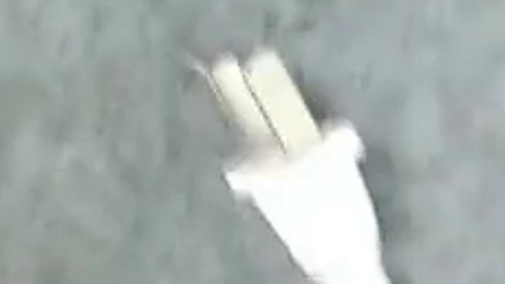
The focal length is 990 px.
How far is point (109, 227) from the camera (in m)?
0.175
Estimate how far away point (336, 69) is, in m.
0.157
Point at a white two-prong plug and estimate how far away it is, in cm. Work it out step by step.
Position in the image: (307, 192)
Endpoints: (271, 227), (363, 156)
Size in pixels = √((363 - 271)² + (227 - 156)²) = 116 px
True size ≈ 1.9 cm
Depth = focal length × true size / size in pixels = 990 × 1.9 / 116 = 16.2 cm
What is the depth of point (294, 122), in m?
0.161
